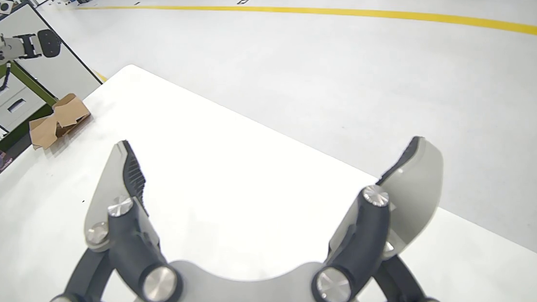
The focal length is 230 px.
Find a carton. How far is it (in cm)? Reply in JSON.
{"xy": [57, 121], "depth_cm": 56.7}
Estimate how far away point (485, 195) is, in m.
0.73
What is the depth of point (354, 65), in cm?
135.1
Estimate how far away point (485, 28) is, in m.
1.22
